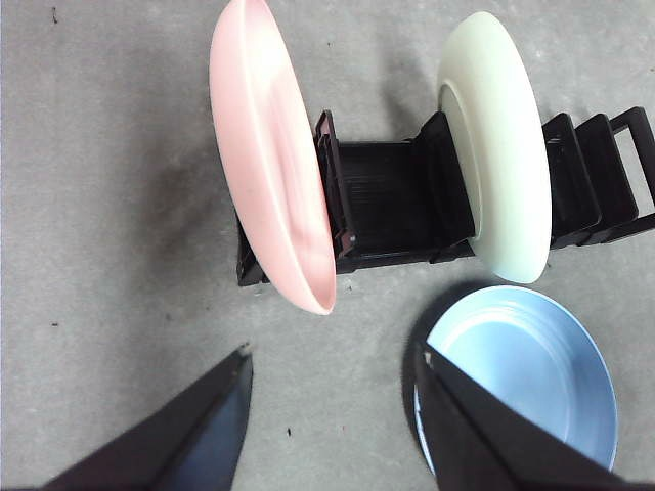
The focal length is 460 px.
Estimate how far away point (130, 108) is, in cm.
37.7
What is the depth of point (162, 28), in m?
0.41
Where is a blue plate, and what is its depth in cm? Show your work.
Position in the image: (508, 337)
Edges: (460, 299), (616, 417)
Apparent size = sqrt((616 - 460)^2 + (417 - 299)^2) = 196 px
True size: about 17.6 cm
Distance = focal length * true size / apparent size = 460 * 17.6 / 196 = 41.3 cm
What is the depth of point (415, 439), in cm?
37.7
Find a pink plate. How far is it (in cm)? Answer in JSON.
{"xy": [258, 107], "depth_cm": 21.2}
